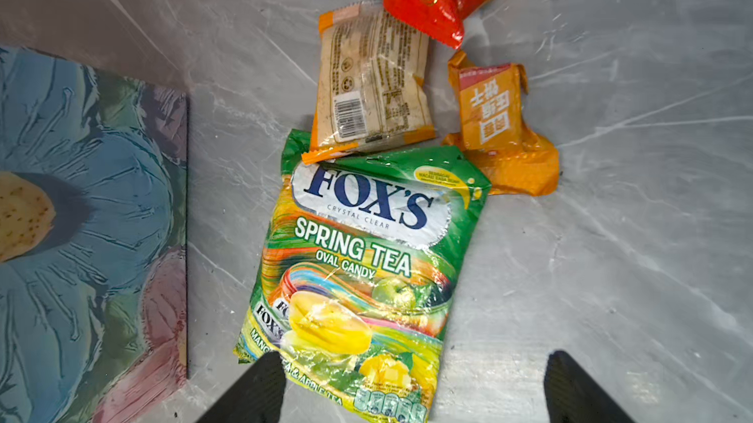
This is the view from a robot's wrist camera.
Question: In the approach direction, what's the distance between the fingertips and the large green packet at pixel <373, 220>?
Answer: About 0.097 metres.

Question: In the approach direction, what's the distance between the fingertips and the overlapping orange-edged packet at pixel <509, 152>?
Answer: About 0.108 metres.

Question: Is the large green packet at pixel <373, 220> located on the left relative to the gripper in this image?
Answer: Yes.

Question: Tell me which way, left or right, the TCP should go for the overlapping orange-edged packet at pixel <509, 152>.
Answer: Looks like right.

